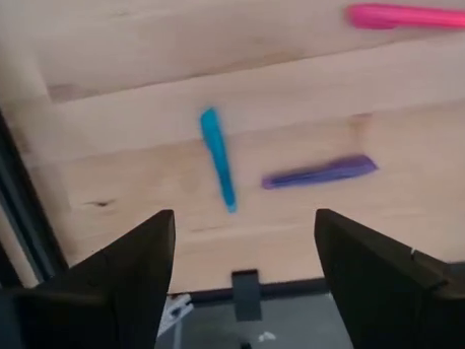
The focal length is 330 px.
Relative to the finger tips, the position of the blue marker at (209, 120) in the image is higher.
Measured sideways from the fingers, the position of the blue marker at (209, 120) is 1.7 centimeters to the left.
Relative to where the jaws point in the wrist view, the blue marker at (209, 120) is 0.5 centimeters up.
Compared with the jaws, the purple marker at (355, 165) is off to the right.
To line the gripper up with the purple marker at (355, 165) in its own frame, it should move 9.7 centimeters to the right and 2.9 centimeters down.
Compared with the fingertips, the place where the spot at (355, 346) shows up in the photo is lower.
